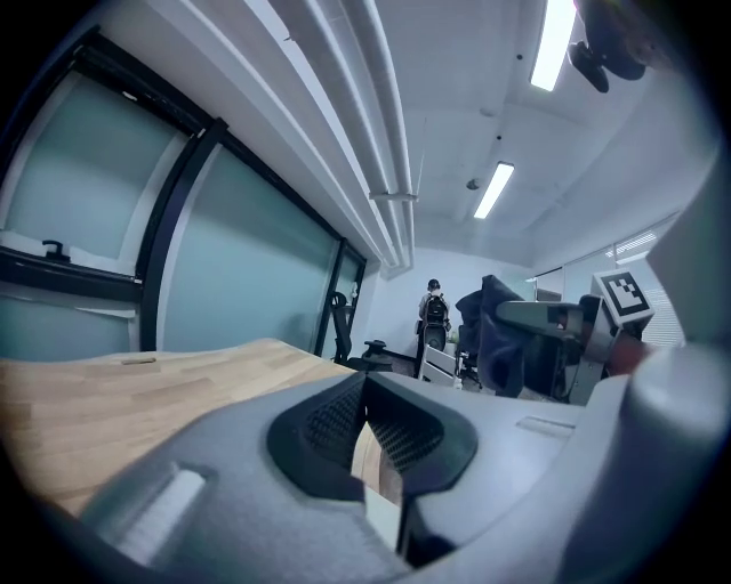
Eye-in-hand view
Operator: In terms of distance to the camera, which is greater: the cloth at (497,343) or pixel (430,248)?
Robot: pixel (430,248)
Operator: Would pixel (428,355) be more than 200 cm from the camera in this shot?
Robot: no
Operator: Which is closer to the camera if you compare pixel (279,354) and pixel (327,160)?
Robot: pixel (279,354)
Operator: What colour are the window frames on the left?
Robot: Black
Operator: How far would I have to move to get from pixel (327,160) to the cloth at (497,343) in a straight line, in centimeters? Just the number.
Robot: 141.2
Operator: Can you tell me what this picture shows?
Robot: A wide-angle view from a gripper over a wooden table in a white-walled room, with another gripper holding dark cloth and a person standing in the background.
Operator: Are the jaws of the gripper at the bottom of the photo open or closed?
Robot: Slightly open, nearly closed
